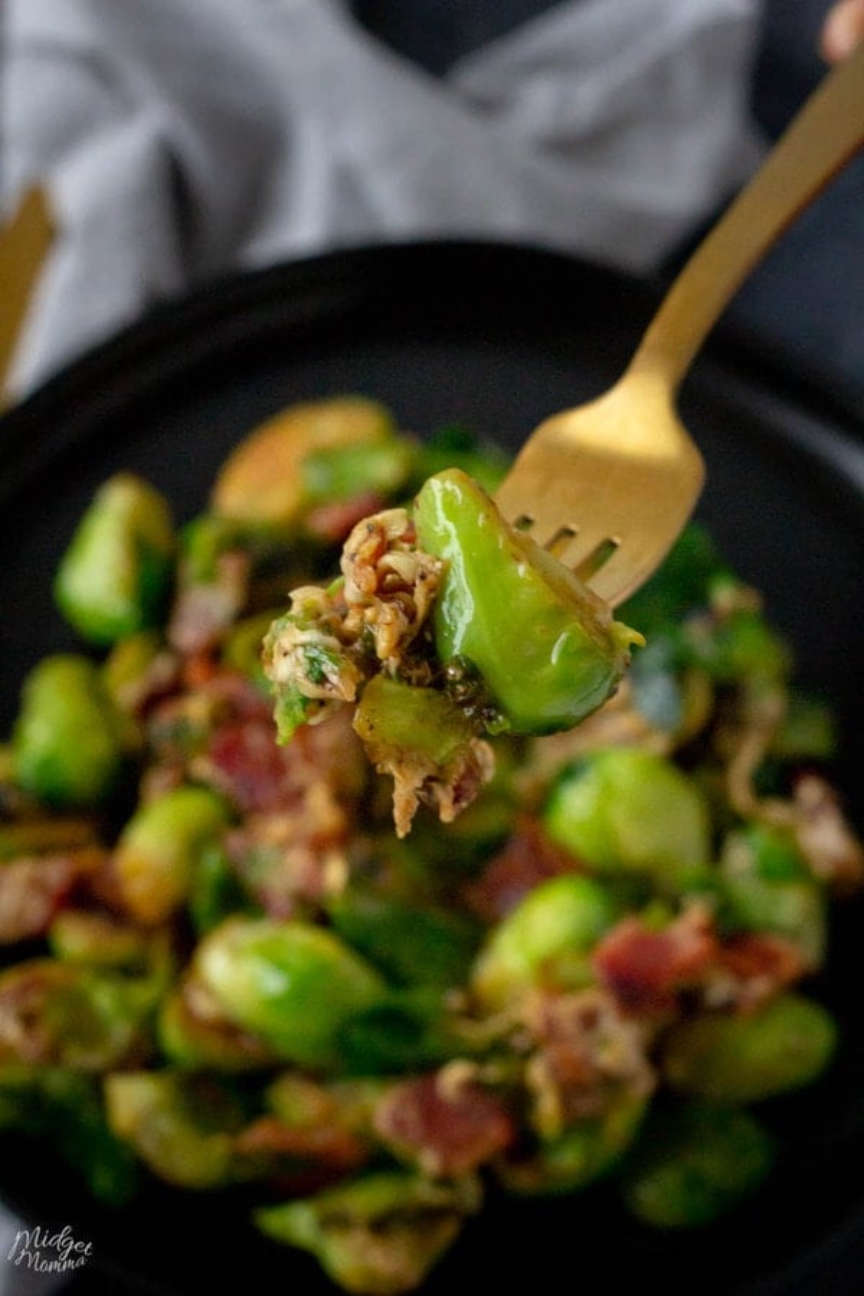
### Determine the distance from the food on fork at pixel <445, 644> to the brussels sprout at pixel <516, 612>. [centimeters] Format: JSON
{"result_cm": 1.2}

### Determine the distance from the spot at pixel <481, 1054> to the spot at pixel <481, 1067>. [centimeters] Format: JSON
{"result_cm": 0.3}

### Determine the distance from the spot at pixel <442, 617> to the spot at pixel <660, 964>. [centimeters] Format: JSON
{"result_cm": 15.0}

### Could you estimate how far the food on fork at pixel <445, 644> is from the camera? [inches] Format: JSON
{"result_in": 10.5}

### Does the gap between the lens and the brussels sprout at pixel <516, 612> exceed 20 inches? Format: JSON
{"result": false}

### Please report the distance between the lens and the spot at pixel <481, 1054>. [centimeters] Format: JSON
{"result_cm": 39.7}

